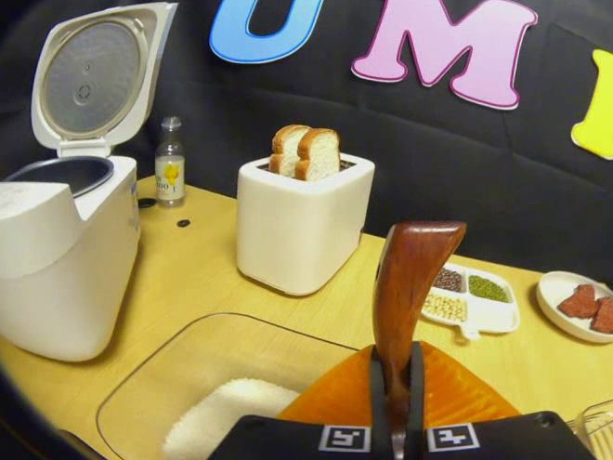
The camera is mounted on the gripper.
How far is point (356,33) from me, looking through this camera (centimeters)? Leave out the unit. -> 48
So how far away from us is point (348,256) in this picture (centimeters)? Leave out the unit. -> 47
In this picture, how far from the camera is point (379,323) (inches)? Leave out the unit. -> 4
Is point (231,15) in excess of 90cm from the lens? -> Nope.
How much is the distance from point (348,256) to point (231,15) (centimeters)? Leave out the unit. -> 69
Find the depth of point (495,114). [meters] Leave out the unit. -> 0.46
